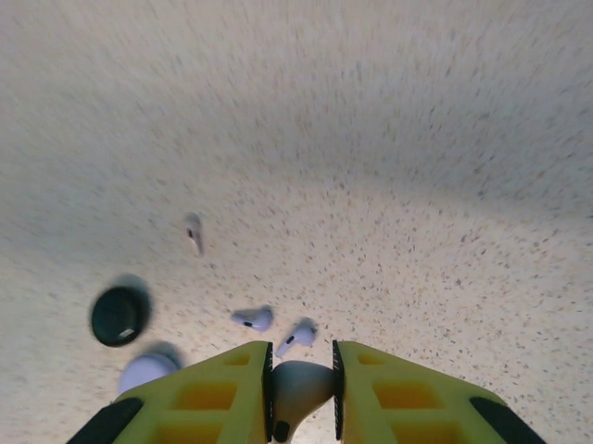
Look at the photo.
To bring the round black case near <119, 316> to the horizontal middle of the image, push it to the right.
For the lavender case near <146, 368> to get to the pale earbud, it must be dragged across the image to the right.
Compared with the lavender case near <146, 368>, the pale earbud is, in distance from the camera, closer.
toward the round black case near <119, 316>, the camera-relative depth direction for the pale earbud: farther
